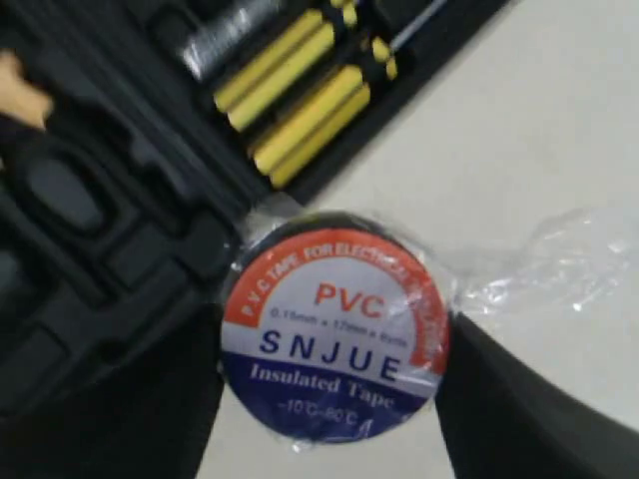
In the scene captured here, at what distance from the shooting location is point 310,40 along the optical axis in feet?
0.71

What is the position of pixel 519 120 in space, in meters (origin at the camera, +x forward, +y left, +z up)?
(0.271, -0.110, 0.054)

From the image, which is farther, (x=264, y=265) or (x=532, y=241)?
(x=532, y=241)

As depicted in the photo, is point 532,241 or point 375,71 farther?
point 532,241

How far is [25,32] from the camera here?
19.2 cm

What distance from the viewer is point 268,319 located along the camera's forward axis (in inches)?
3.64

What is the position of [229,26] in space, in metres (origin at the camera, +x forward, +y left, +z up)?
(0.209, 0.038, 0.082)

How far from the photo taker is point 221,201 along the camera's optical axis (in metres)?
0.21

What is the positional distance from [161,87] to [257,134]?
4.3cm

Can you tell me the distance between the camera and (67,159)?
202 mm

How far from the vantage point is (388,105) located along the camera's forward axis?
230mm

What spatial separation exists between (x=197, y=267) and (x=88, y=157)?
6.5 cm

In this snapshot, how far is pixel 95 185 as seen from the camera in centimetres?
20.5

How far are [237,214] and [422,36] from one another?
12.1 cm

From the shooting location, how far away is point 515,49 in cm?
27.2

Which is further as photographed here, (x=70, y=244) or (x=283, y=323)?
(x=70, y=244)

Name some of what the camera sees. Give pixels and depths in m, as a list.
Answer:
- plastic-wrapped tape roll (334, 330): 0.092 m

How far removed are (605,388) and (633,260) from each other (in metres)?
0.07
